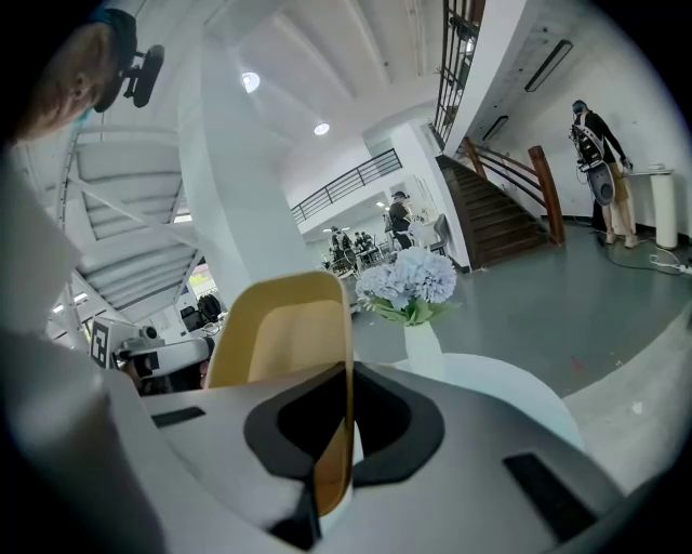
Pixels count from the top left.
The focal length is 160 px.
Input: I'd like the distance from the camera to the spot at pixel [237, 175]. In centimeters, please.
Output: Close to 35.5 cm.
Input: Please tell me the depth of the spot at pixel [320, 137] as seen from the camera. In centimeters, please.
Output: It's about 399.7 cm away.
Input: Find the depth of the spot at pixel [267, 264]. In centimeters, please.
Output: Estimated at 39.5 cm.
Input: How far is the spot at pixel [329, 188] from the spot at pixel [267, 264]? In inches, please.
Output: Around 212.9 in.
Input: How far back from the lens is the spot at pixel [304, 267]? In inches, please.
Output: Its depth is about 20.3 in.
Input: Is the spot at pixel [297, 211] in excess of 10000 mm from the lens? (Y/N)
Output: N
